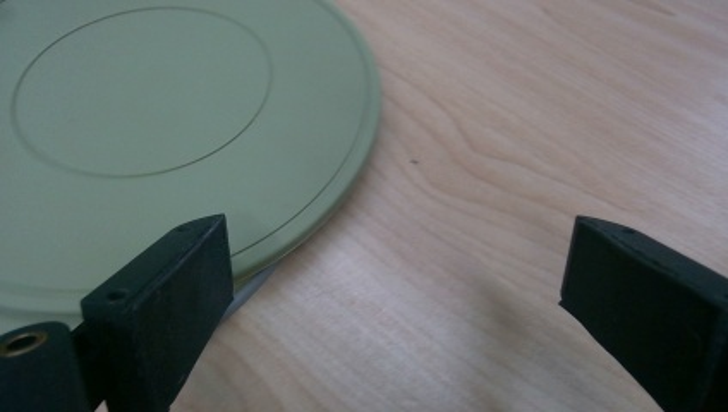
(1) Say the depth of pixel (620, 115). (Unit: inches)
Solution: 6.4
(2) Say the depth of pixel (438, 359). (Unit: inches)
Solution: 4.2
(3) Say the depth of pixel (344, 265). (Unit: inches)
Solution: 4.6
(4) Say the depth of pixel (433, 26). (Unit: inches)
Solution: 7.1
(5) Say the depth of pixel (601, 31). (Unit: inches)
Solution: 7.5
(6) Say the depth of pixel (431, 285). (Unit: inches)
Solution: 4.6
